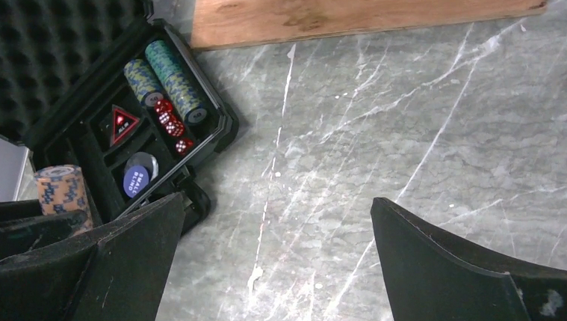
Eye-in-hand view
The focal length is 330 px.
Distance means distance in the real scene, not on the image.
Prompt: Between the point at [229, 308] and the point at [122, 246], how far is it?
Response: around 14.1 in

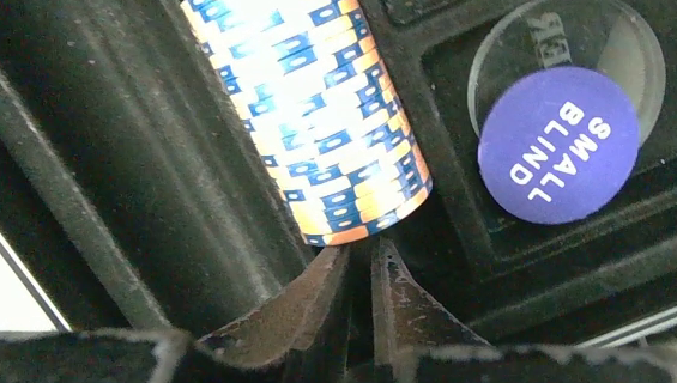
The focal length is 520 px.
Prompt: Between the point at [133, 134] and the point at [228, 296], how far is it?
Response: around 2.3 in

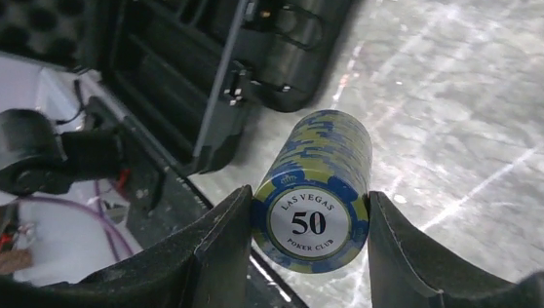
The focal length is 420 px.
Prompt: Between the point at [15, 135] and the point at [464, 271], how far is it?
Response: around 19.3 in

